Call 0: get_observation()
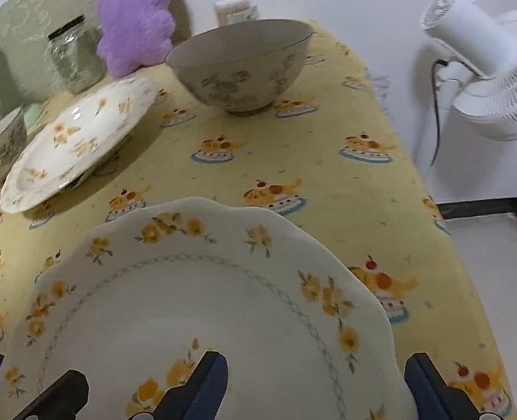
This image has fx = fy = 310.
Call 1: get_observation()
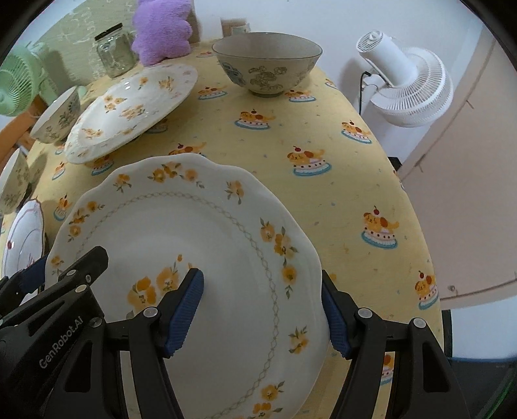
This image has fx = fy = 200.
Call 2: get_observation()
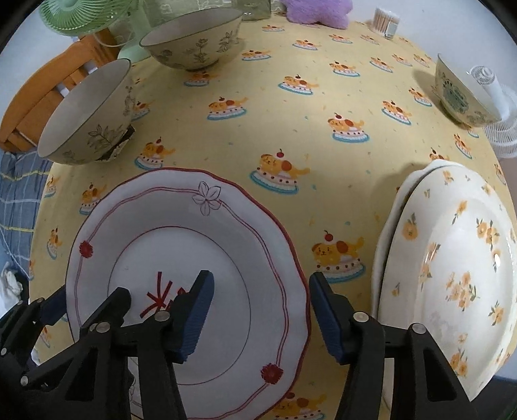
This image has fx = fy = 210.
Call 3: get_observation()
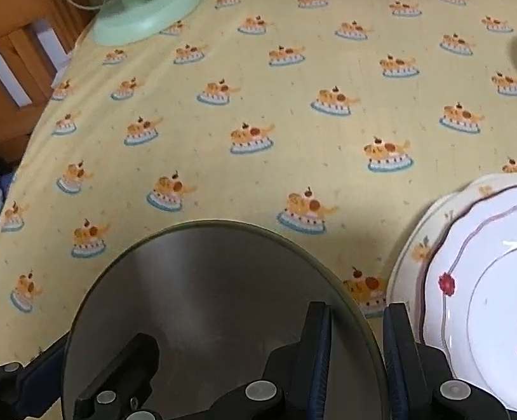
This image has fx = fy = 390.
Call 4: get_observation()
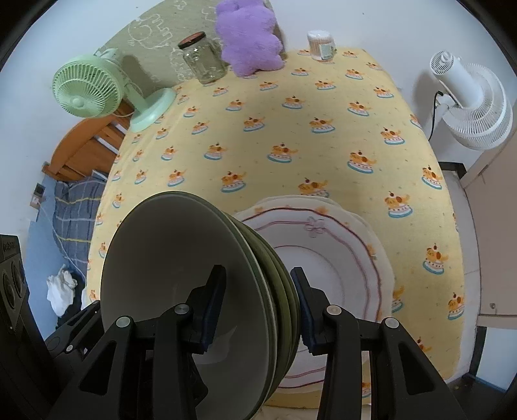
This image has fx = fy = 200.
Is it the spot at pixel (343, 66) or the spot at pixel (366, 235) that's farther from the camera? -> spot at pixel (343, 66)
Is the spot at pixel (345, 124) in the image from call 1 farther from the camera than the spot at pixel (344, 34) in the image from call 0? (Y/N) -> N
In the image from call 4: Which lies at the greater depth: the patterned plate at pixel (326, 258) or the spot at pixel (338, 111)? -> spot at pixel (338, 111)
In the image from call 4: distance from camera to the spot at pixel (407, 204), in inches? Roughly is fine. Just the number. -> 8
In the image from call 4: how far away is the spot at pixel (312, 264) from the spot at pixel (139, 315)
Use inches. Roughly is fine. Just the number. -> 6
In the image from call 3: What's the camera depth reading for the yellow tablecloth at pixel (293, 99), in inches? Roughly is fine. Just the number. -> 14
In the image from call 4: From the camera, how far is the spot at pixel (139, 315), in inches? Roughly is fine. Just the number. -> 5
